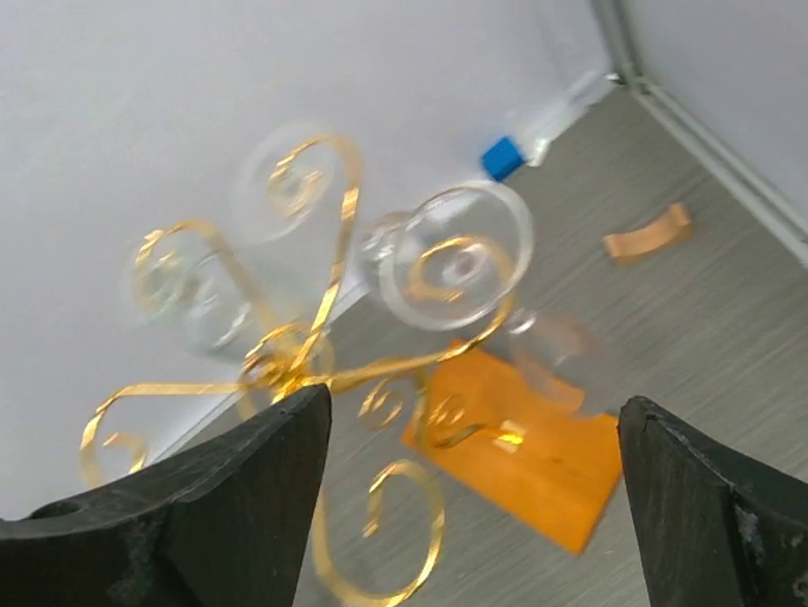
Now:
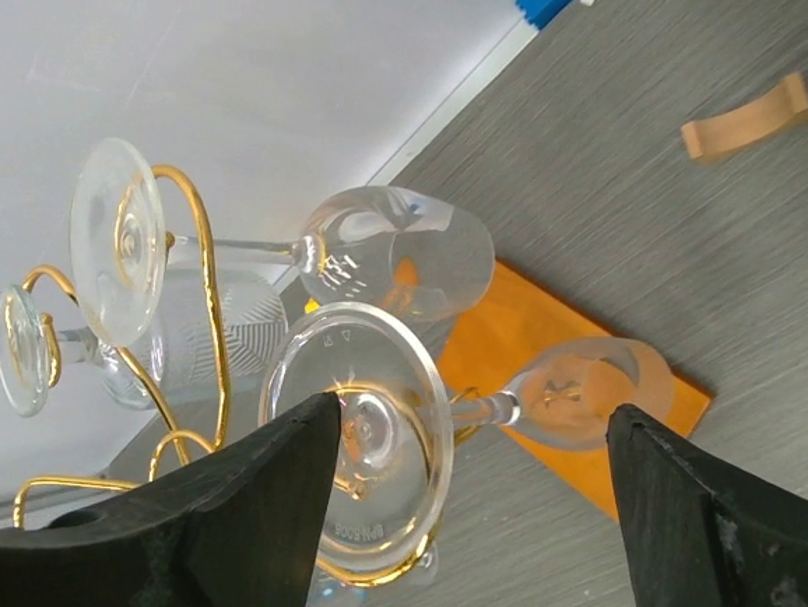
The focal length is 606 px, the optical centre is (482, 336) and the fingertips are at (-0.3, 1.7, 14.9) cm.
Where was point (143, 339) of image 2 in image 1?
[234, 302]
